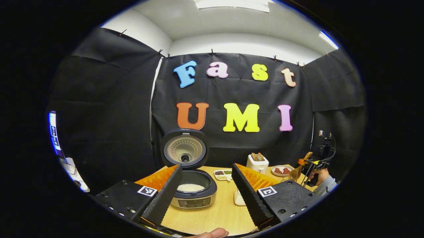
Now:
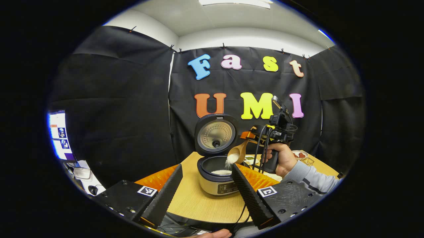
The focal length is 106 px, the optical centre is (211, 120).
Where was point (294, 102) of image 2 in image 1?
[283, 114]
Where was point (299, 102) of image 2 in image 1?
[289, 114]
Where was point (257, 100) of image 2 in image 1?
[242, 112]
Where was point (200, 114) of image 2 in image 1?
[181, 124]
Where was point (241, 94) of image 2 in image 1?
[225, 105]
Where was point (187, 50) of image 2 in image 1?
[176, 55]
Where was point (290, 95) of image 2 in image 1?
[278, 106]
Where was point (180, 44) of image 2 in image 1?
[172, 48]
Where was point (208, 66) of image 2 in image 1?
[194, 73]
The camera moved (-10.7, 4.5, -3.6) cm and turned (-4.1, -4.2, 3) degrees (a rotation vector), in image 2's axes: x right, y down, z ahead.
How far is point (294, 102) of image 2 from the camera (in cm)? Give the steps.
Match in image 1: (283, 114)
Lens distortion: too large to triangulate
Depth by eye ≈ 79.8 cm
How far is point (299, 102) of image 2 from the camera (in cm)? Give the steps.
Match in image 1: (289, 114)
Lens distortion: too large to triangulate
Depth by eye ≈ 78.1 cm
